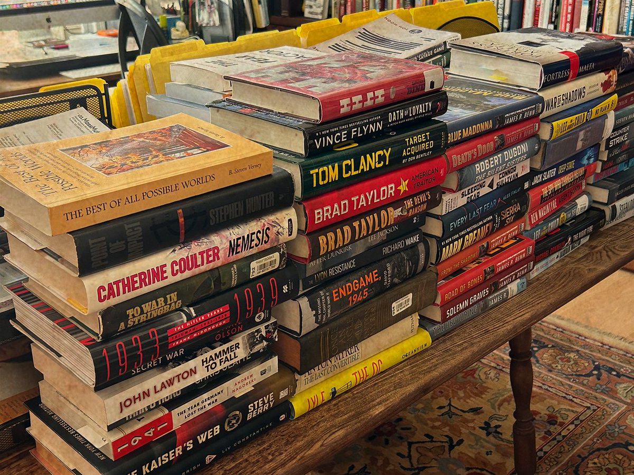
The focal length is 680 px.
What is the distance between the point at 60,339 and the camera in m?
0.61

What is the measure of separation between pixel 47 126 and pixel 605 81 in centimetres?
86

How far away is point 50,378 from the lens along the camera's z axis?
67 cm

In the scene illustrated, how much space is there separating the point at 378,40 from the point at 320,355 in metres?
0.67

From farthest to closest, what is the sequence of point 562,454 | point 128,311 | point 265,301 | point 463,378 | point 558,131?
point 463,378, point 562,454, point 558,131, point 265,301, point 128,311

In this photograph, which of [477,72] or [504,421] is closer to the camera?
[477,72]

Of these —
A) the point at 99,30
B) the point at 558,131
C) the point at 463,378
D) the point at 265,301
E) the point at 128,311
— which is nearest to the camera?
the point at 128,311

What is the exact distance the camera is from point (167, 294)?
0.62 meters

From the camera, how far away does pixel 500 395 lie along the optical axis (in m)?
1.81

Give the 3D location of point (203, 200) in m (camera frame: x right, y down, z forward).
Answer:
(-0.10, -0.03, 0.63)

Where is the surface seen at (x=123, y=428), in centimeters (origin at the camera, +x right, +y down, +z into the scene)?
(-18, 18, 63)

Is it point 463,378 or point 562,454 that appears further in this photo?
point 463,378

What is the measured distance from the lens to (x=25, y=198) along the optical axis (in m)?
0.56

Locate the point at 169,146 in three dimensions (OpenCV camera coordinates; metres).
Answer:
(-0.15, -0.09, 0.68)

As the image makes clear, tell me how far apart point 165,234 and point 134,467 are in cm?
22

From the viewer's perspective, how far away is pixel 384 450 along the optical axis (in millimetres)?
1632

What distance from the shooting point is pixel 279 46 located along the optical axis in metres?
1.12

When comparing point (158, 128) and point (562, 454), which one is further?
point (562, 454)

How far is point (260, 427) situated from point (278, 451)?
0.03m

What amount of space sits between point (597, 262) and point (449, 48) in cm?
44

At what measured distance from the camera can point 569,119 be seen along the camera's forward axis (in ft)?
3.48

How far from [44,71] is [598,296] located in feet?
6.95

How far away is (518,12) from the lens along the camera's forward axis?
7.89ft
